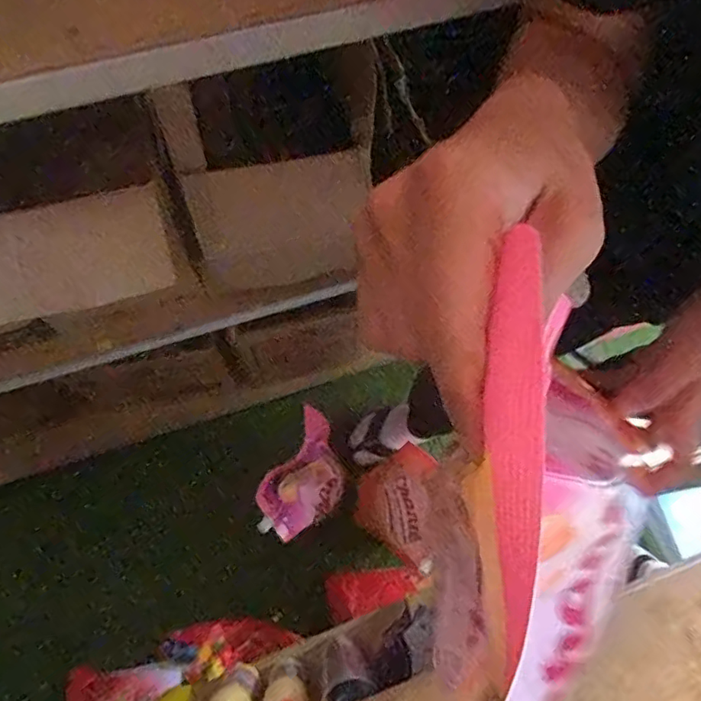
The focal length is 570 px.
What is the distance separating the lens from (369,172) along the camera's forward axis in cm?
60.2

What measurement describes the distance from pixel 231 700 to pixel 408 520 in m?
0.407

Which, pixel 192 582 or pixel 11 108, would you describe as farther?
pixel 192 582

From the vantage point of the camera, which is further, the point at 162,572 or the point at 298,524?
the point at 162,572

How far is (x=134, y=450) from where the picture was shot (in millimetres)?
1142

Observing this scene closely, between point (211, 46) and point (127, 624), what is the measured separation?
109.7 cm

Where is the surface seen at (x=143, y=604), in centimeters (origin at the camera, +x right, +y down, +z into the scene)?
(-41.6, 51.0, 112.6)

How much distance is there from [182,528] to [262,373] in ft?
1.243

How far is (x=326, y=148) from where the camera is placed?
0.574 meters

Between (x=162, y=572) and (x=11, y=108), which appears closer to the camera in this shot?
(x=11, y=108)

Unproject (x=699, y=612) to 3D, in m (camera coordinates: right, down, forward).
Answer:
(0.267, 0.200, 0.431)

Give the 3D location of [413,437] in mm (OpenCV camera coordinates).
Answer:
(136, 189, 1217)

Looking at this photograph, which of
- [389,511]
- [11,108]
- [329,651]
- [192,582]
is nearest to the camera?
[11,108]

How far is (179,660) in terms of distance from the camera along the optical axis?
1.006m

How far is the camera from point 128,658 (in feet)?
3.560

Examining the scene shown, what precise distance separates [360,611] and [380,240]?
102.2cm

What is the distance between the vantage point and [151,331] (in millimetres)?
742

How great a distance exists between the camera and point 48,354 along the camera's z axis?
2.407ft

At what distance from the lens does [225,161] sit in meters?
0.537

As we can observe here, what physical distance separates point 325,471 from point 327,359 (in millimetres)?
221

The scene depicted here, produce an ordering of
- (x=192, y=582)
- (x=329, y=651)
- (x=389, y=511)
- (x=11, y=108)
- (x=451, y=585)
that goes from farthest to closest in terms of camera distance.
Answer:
(x=192, y=582) > (x=389, y=511) > (x=329, y=651) > (x=11, y=108) > (x=451, y=585)

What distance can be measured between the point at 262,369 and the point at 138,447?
0.308 meters

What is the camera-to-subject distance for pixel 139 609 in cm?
112.3
